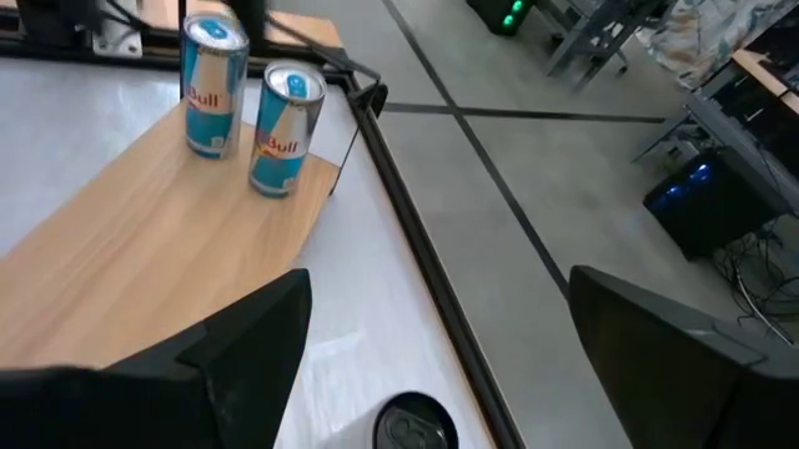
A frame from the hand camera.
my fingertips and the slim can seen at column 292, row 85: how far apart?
Around 28.5 cm
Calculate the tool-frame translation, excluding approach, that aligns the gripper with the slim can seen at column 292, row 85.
Left by 9.9 cm, up by 4.7 cm
